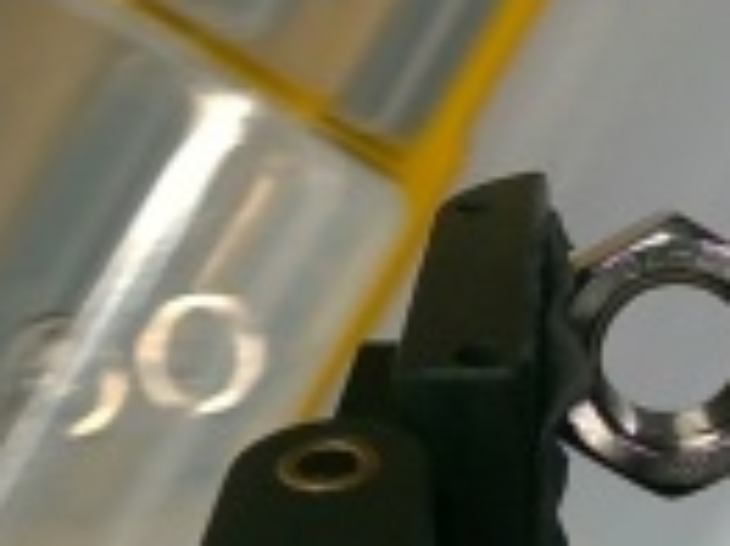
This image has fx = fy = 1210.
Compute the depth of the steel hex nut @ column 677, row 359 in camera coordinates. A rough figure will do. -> about 0.39 m
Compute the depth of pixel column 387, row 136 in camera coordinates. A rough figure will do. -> about 0.38 m
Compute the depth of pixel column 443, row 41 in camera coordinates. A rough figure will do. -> about 0.38 m
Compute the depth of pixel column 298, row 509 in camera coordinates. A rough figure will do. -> about 0.07 m
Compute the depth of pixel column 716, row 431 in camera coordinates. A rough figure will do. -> about 0.11 m
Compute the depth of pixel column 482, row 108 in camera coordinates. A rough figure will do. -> about 0.42 m
